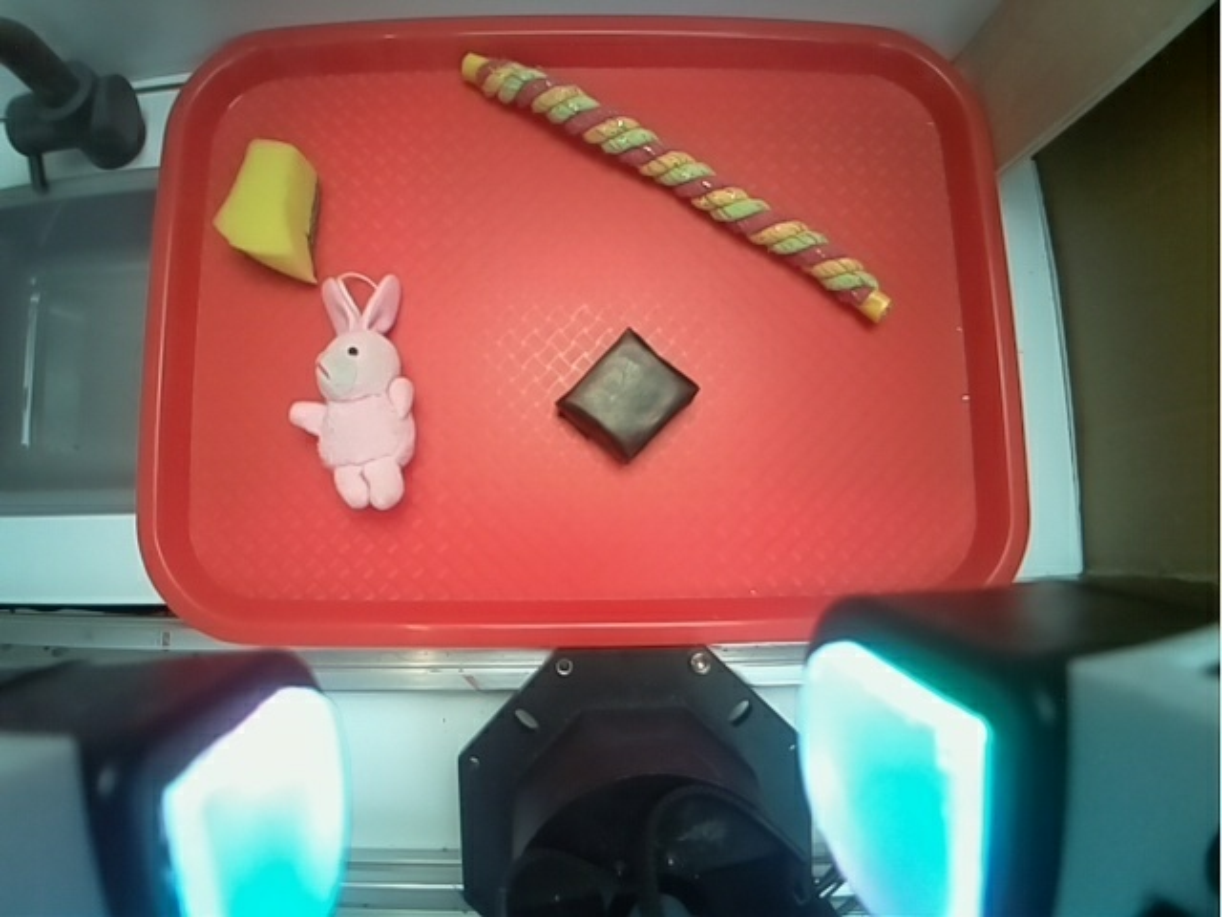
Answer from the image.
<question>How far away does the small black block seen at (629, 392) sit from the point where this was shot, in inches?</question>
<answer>10.8</answer>
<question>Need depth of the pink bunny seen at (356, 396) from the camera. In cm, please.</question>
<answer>26.8</answer>
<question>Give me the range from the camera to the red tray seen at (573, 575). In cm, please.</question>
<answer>29.1</answer>
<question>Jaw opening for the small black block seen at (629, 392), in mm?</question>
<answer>47</answer>
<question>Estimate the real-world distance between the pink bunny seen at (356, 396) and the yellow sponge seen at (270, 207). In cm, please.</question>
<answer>9.5</answer>
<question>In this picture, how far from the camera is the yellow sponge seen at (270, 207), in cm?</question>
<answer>27.2</answer>
